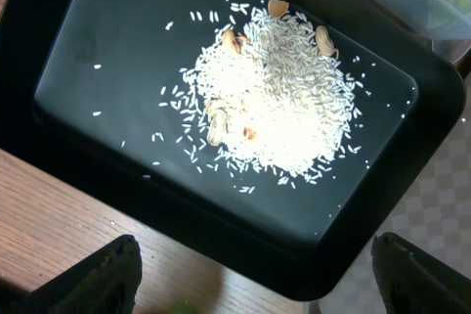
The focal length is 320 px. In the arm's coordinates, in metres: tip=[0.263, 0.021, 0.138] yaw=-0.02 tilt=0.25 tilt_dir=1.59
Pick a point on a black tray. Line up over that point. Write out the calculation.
Black tray: at (278, 232)
Spot straight below the gripper: (255, 145)
Offset right in the image ≈ 0.019 m
Offset up in the image ≈ -0.072 m
Image right, in the arm's axes = (cos(yaw), sin(yaw)) = (cos(-0.02), sin(-0.02)) = (1.000, -0.020)
Image up, in the arm's axes = (-sin(yaw), cos(yaw)) = (0.020, 1.000)
Move = offset right × image right + offset up × image up = 0.019 × (1.000, -0.020) + (-0.072) × (0.020, 1.000) = (0.018, -0.072) m
New position = tip + move = (0.263, 0.021) + (0.018, -0.072) = (0.281, -0.051) m
Length of the move = √(0.018² + (-0.072)²) = 0.074 m
Lined up before moving (within 0.02 m)? 0.074 ≥ 0.02, so no
